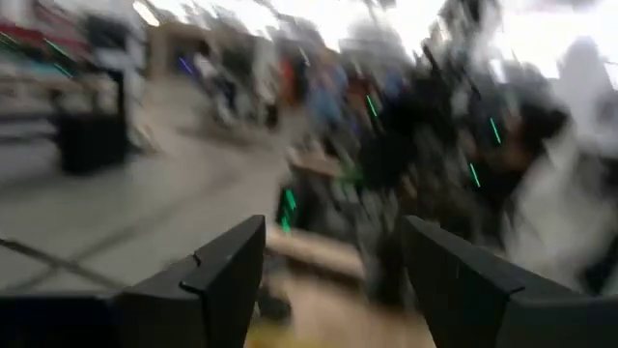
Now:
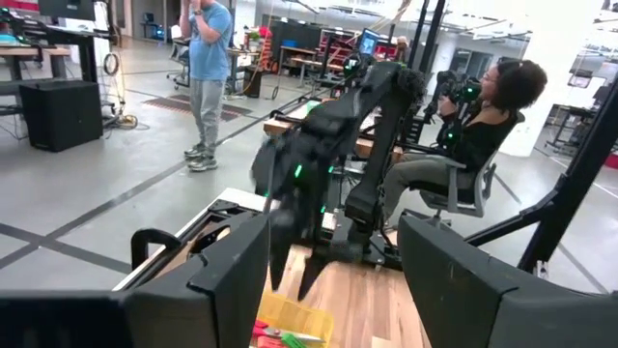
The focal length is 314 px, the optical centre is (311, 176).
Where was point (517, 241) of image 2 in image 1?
hidden
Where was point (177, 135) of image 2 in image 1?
[198, 165]
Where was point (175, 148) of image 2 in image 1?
[195, 176]
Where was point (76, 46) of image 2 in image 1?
[114, 82]
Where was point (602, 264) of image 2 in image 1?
out of view
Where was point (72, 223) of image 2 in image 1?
[93, 248]
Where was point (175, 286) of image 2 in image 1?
on the gripper
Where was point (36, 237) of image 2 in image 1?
[56, 258]
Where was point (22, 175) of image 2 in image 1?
[50, 198]
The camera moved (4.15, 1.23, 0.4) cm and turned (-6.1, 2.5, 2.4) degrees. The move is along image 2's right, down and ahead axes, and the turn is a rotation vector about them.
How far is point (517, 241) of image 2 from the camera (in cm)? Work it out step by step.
Same point in image 1: hidden, so can't triangulate
Estimated depth ≈ 257.5 cm
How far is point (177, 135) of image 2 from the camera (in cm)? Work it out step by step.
Same point in image 1: (198, 165)
Lens distortion: small
Without the rotation = (198, 165) rotated by (6.1, -2.5, -2.4) degrees = (180, 136)
Shift in x = 180 − 177 = 3 px, too small to triangulate
Estimated depth ≈ 385.4 cm
